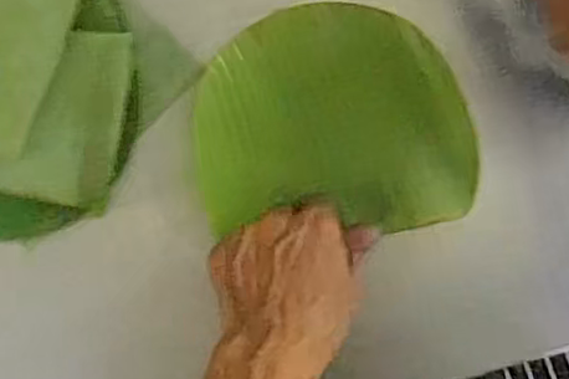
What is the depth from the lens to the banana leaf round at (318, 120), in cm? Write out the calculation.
Edges: (191, 132), (477, 132)
True size parallel to the image plane ≈ 19.7 cm
Apparent size = 477 − 191 = 286 px
Focal length ≈ 800 px
Distance from the camera = focal length × true size / apparent size = 800 × 19.7 / 286 = 55.1 cm
